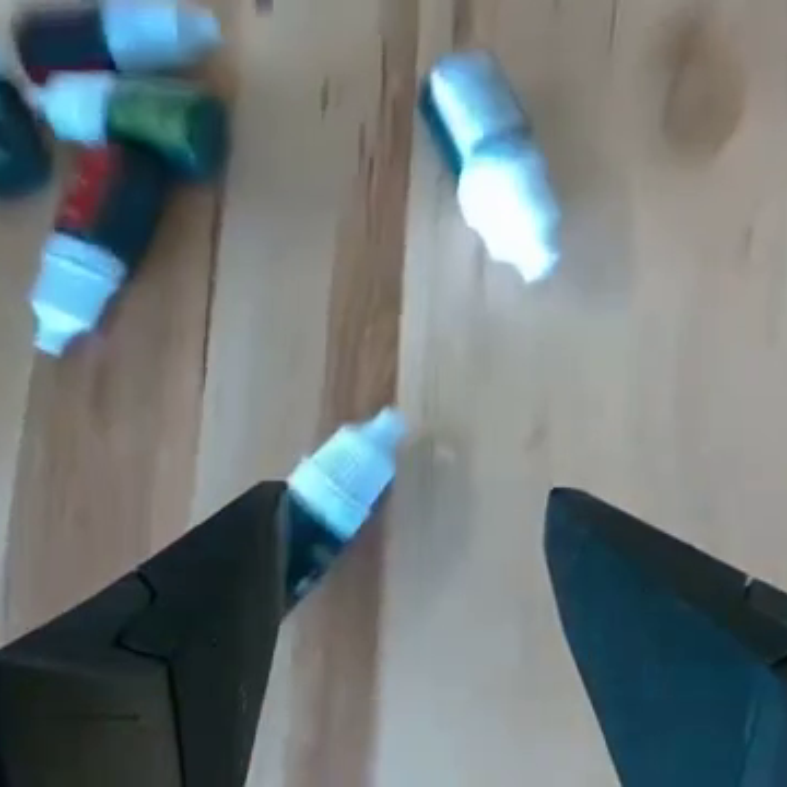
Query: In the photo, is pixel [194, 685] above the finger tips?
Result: No
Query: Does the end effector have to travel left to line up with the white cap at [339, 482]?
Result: Yes
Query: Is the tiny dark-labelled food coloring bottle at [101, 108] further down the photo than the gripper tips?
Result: No
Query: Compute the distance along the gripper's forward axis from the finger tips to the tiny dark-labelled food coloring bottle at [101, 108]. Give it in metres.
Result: 0.084
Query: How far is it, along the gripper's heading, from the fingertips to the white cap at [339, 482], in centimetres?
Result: 3.7
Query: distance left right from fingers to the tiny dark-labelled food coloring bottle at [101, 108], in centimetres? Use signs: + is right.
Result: -7.3
